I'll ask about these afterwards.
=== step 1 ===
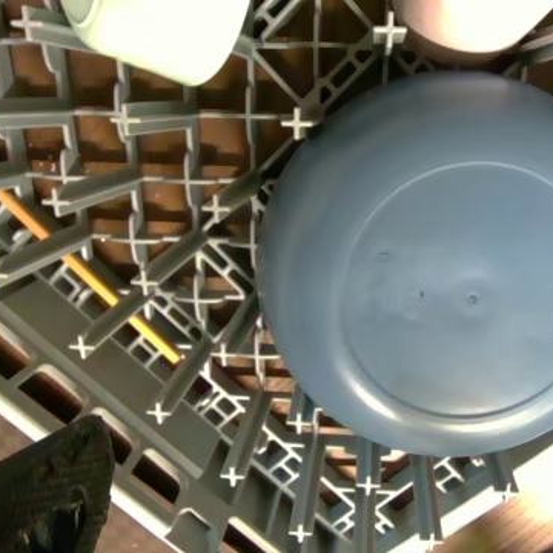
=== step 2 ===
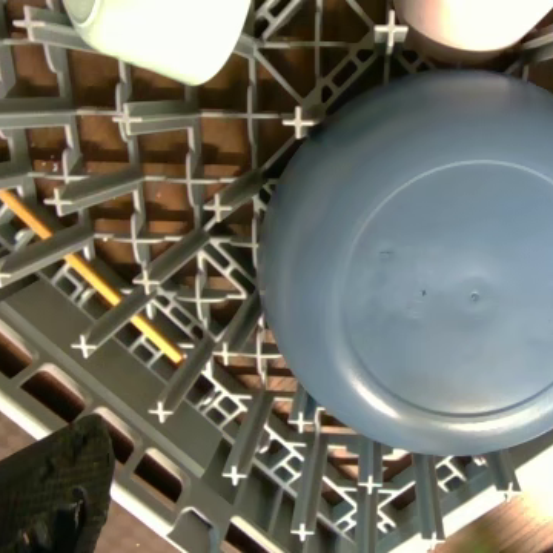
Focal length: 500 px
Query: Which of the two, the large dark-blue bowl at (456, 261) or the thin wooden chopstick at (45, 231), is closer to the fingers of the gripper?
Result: The large dark-blue bowl
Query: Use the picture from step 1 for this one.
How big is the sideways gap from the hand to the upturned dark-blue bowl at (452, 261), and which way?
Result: Right by 4.4 cm
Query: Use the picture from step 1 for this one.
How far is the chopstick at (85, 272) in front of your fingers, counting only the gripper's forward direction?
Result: 21.5 cm
